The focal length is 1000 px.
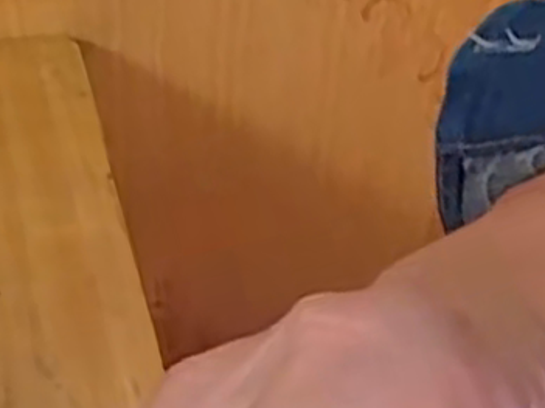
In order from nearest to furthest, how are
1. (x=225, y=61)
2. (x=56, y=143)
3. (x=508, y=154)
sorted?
(x=508, y=154) → (x=56, y=143) → (x=225, y=61)

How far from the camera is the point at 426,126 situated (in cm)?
51.8

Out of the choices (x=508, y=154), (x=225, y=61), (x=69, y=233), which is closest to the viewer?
(x=508, y=154)

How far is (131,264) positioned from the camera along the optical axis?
325mm

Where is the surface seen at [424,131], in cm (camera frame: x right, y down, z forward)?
(7.4, -3.6, 51.8)

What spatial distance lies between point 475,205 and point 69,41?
226 mm

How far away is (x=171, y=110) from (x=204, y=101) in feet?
0.053

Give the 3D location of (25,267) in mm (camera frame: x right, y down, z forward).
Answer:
(-80, 21, 319)

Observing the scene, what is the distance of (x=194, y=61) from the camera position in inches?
18.40

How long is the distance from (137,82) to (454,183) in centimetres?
21.2

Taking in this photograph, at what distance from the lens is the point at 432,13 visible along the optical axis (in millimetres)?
481

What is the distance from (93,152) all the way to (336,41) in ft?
0.501

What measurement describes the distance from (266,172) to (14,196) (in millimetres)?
187

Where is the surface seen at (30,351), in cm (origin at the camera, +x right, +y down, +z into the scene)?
(-7.1, 4.4, 28.9)

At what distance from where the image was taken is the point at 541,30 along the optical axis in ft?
0.945

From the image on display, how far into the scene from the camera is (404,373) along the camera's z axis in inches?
4.70

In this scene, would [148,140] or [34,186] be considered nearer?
[34,186]

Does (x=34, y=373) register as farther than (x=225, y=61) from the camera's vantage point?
No

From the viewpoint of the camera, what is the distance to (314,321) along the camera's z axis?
4.86 inches

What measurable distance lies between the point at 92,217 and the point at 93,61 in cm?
13.2

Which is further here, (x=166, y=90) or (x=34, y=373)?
(x=166, y=90)

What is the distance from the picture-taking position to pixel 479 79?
29.0 centimetres

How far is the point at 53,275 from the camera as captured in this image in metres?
0.318
